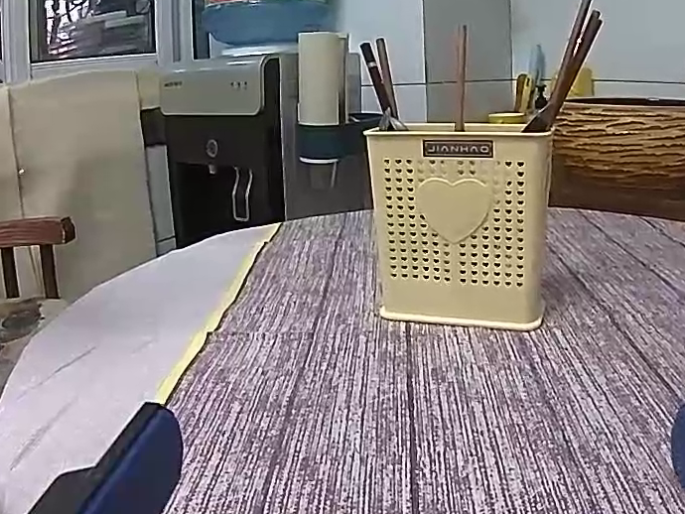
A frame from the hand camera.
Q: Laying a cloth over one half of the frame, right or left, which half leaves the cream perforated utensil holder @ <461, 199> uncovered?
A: Left.
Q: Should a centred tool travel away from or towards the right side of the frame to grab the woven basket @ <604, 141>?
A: Towards.
